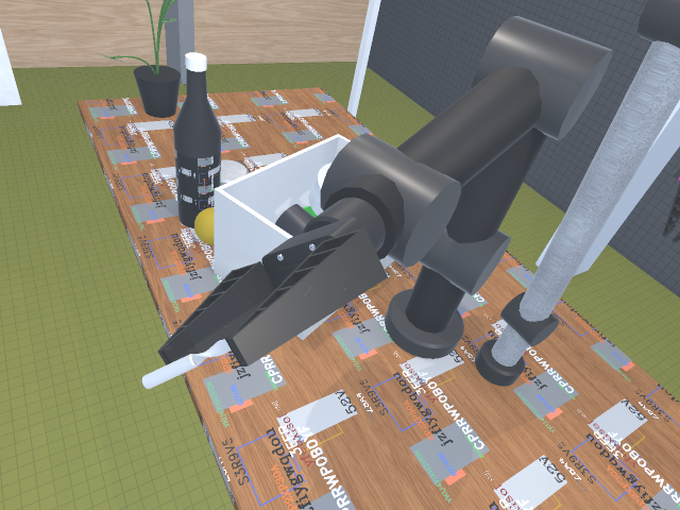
Prompt: Which is at less depth: the surface at (167, 210) or the bottle @ (197, 145)? Tell me briefly.
Response: the bottle @ (197, 145)

Prompt: depth of the surface at (479, 189)
Tell me briefly.
Response: About 55.5 centimeters from the camera.

Prompt: depth from camera for the surface at (441, 138)
Tell me briefly.
Response: It's about 44.2 centimeters away.

